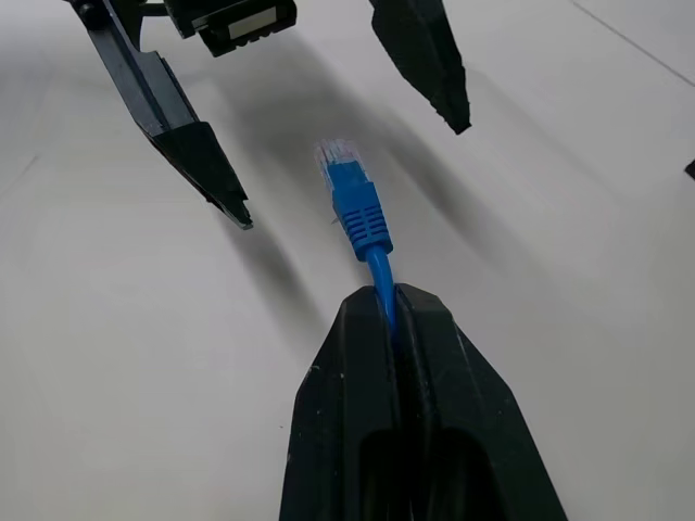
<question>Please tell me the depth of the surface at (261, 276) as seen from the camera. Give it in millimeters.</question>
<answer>171mm</answer>
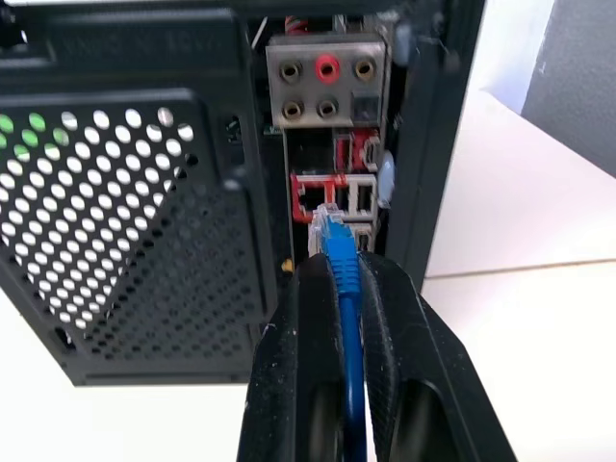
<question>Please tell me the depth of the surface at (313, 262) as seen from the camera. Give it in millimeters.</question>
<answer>84mm</answer>
